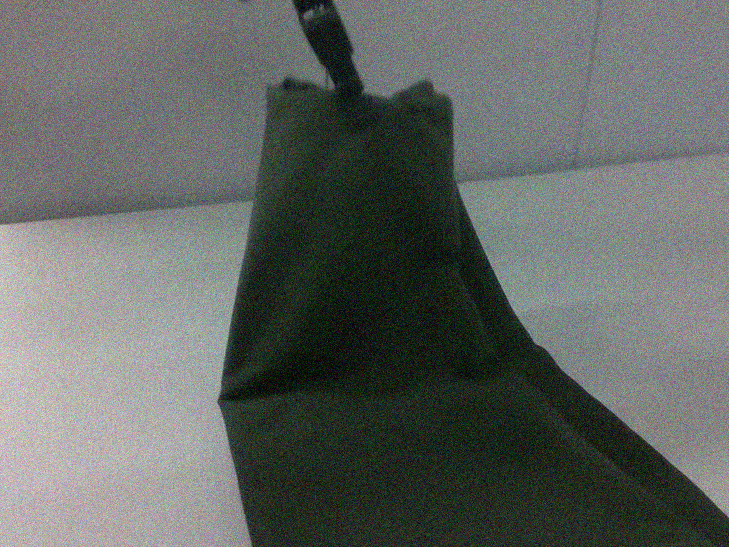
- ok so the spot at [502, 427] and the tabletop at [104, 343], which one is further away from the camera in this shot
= tabletop at [104, 343]
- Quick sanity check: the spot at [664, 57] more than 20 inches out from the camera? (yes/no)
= Yes.
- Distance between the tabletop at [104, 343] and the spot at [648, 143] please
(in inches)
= 33.6
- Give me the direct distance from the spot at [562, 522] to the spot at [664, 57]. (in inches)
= 32.7
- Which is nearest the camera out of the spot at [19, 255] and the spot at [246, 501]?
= spot at [246, 501]
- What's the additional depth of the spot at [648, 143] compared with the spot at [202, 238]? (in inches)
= 11.5
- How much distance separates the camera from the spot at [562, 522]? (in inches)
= 15.0
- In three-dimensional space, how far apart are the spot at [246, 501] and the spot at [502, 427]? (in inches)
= 6.7
